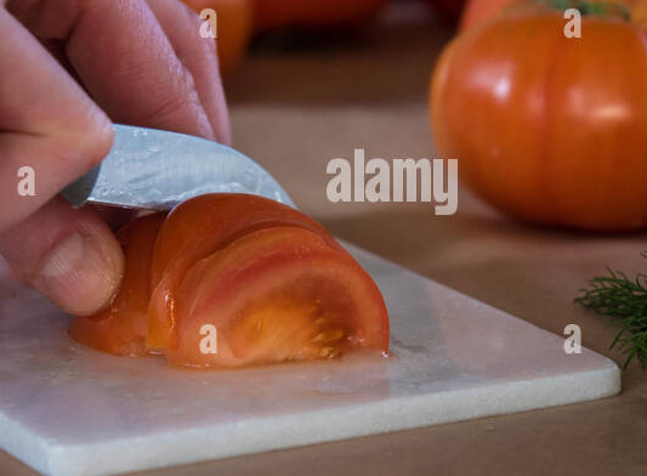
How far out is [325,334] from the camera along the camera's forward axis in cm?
127

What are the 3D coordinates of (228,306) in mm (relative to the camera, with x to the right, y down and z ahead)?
(-65, 47, 1234)

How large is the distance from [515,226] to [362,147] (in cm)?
30

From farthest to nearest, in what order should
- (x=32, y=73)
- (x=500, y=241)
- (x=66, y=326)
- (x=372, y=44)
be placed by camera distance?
(x=372, y=44), (x=500, y=241), (x=66, y=326), (x=32, y=73)

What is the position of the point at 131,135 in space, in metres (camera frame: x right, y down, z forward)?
(-0.14, -0.07, 1.29)

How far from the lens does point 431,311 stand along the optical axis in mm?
1373

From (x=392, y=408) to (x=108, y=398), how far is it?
0.19 m

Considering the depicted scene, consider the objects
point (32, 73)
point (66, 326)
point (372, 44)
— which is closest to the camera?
point (32, 73)

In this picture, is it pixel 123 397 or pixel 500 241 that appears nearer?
pixel 123 397

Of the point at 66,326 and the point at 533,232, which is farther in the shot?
the point at 533,232

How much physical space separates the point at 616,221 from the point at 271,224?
44 cm

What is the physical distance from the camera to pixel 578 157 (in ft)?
5.11

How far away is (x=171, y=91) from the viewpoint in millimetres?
1363

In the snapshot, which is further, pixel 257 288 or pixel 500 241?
pixel 500 241

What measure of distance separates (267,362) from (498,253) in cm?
39

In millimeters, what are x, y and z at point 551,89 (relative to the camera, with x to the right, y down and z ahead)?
(201, -131, 1572)

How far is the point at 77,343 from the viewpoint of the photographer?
4.29 feet

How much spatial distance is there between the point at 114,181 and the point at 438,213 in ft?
1.56

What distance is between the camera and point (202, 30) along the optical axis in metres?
1.46

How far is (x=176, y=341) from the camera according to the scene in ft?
4.12

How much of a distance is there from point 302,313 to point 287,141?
2.27 ft

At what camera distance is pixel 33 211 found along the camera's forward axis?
3.84ft

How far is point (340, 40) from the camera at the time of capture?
241 cm
